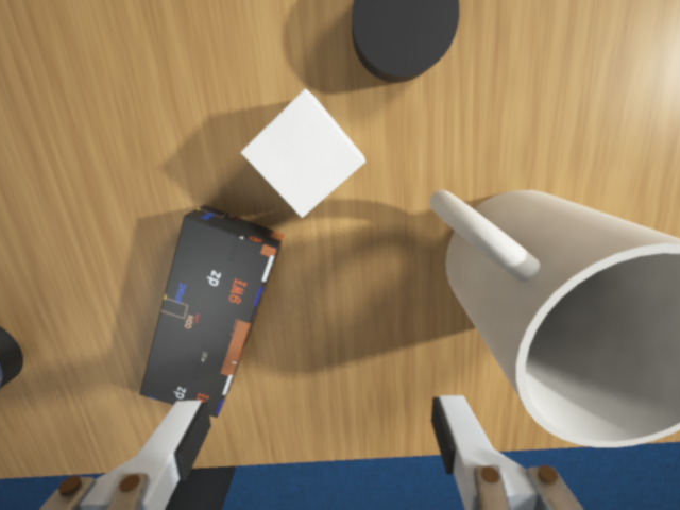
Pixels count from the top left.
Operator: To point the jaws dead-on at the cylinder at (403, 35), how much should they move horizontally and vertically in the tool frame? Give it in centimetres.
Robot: 3.4 cm to the right and 13.1 cm up should do it.
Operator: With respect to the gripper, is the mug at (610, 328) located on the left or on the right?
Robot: Looks like right.
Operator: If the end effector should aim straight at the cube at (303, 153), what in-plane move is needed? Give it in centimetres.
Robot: You'd go 0.9 cm to the left and 8.3 cm up.
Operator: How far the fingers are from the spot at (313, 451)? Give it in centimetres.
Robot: My estimate: 16.3 cm.
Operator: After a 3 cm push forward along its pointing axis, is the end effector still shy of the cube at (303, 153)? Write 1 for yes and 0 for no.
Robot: 1
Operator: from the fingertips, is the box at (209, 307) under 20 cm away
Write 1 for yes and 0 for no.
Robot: 1
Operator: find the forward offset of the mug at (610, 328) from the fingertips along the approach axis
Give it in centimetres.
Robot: 5.0 cm in the pointing direction.
